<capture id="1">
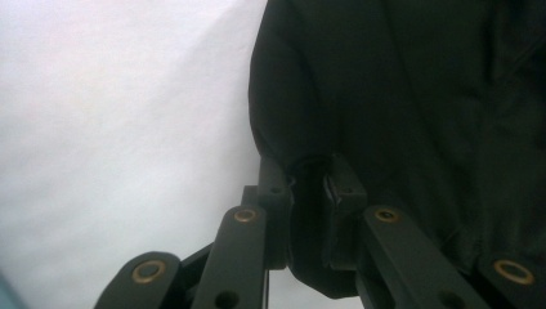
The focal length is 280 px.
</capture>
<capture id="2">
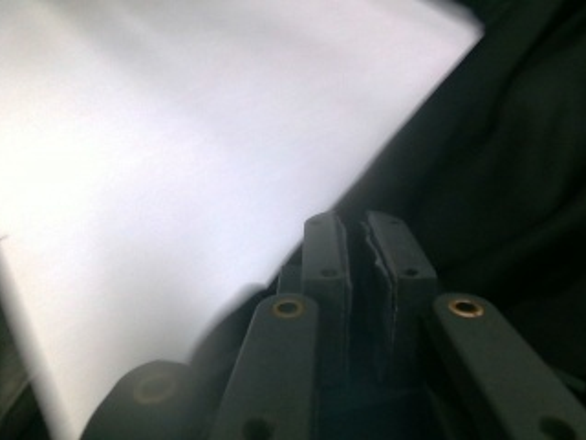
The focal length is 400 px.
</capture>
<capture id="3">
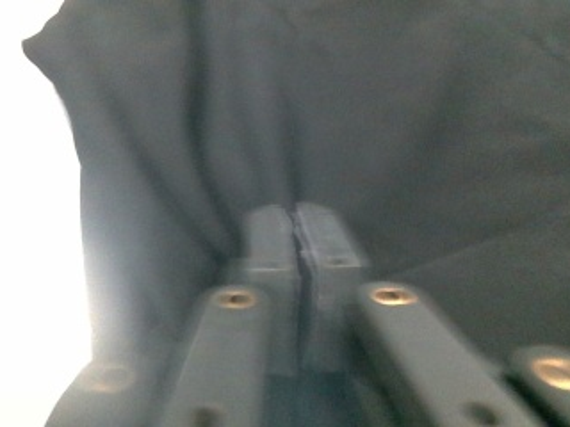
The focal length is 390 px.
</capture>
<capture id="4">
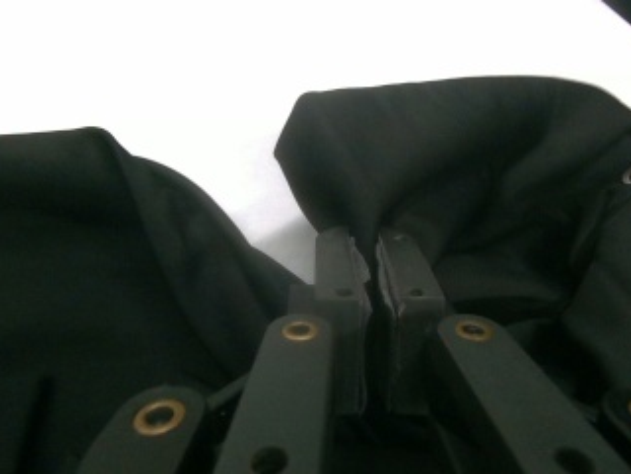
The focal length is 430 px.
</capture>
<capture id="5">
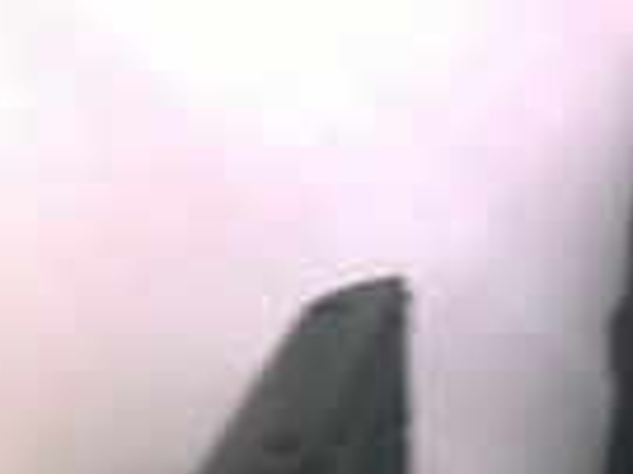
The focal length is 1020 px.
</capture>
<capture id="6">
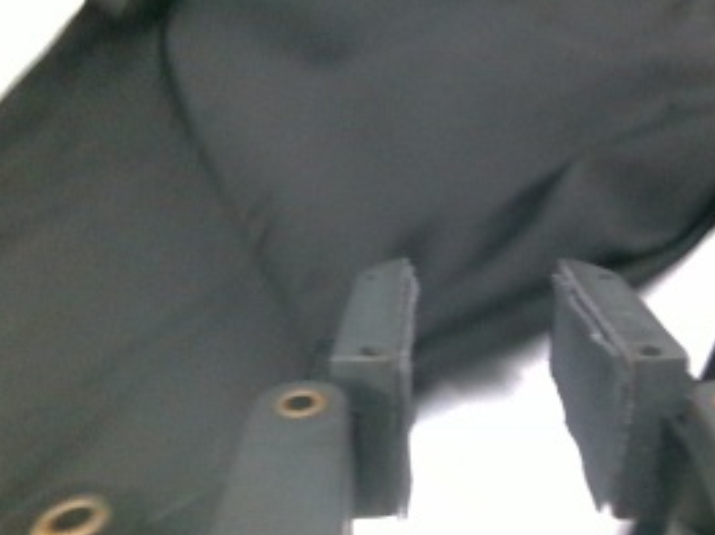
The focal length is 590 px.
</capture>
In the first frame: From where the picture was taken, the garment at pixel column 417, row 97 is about 16.4 cm away.
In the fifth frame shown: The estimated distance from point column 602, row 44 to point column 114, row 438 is 8.8 cm.
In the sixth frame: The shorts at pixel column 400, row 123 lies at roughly 18.2 cm from the camera.
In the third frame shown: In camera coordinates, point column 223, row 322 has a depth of 6.4 cm.
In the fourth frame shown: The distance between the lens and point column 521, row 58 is 30.2 cm.
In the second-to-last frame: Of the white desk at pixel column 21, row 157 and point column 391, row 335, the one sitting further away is the white desk at pixel column 21, row 157.
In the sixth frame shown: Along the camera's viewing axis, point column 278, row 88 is 20.0 cm out.
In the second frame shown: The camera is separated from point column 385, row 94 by 15.3 cm.
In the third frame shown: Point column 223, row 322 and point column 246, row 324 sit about 0.4 cm from each other.
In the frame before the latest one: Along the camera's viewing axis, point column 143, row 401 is 12.7 cm out.
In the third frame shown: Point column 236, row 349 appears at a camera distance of 5.8 cm.
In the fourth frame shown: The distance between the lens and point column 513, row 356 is 6.6 cm.
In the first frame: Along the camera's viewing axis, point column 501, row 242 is 17.3 cm out.
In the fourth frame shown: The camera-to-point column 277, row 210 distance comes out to 16.8 cm.
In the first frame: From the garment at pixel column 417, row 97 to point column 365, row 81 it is 3.7 cm.
